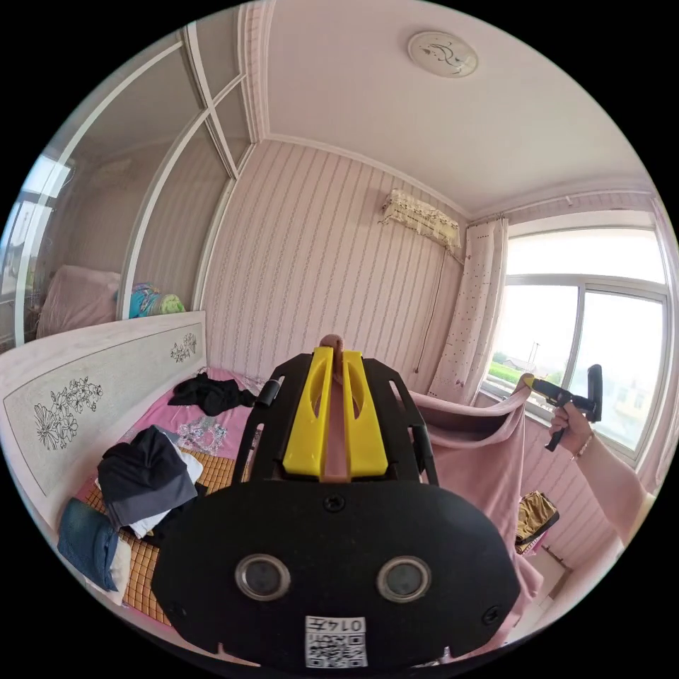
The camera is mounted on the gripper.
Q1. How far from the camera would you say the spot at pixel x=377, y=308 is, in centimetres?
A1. around 203.7 cm

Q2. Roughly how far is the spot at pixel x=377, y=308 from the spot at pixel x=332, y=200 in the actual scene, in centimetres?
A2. around 122.5 cm

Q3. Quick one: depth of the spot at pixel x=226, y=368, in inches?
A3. around 71.4 in

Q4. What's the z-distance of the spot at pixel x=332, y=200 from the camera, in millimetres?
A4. around 1696 mm

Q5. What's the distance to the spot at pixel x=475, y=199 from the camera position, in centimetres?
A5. around 168.0 cm

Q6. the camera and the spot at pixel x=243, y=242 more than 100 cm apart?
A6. yes

